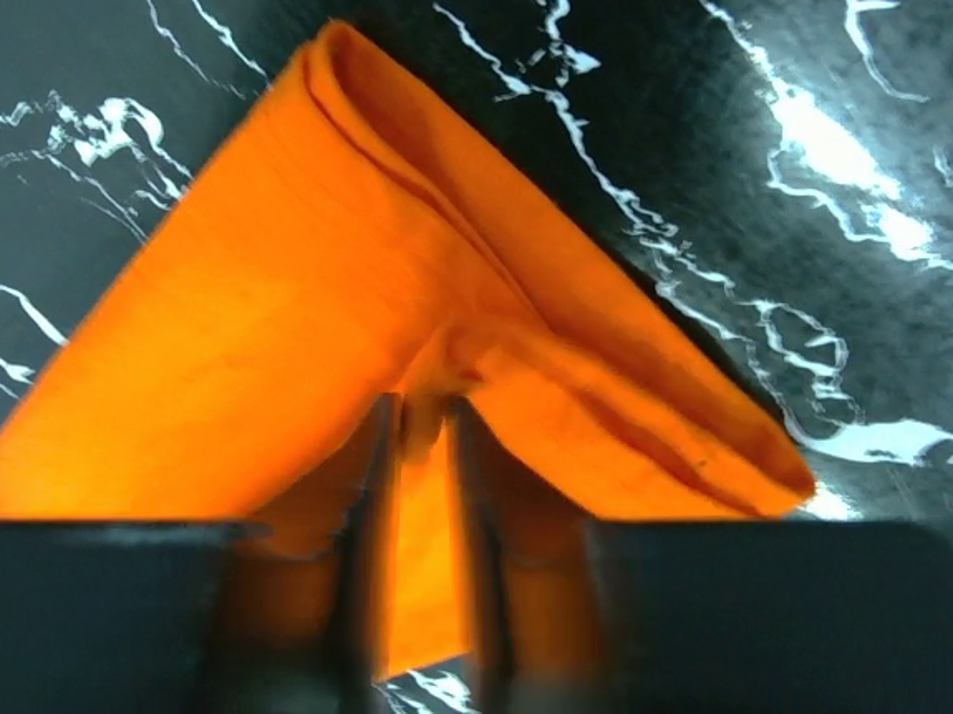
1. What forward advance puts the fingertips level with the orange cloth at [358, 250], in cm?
~3.8 centimetres
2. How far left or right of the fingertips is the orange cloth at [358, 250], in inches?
left 0.6 inches
